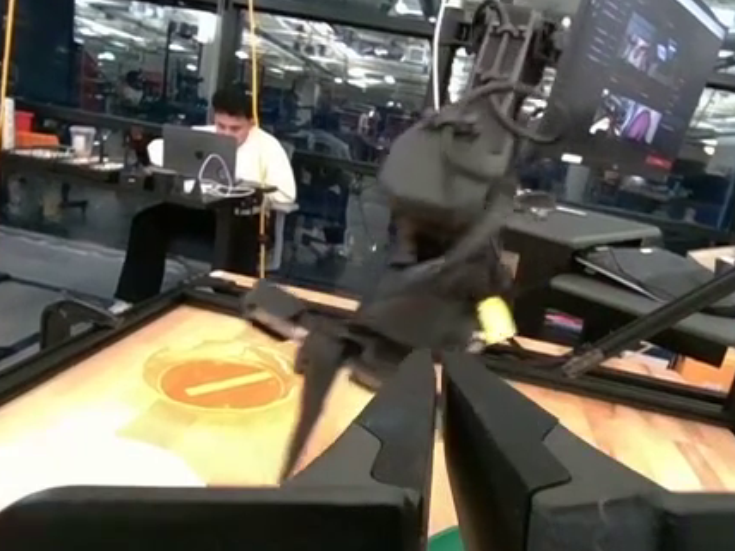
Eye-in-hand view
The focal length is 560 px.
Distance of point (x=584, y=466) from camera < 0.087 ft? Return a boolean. False
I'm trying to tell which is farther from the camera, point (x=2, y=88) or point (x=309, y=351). Point (x=2, y=88).
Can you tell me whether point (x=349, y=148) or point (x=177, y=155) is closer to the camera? Point (x=177, y=155).
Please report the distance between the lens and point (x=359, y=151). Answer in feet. About 11.4 ft.
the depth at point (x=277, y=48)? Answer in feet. About 11.2 ft.
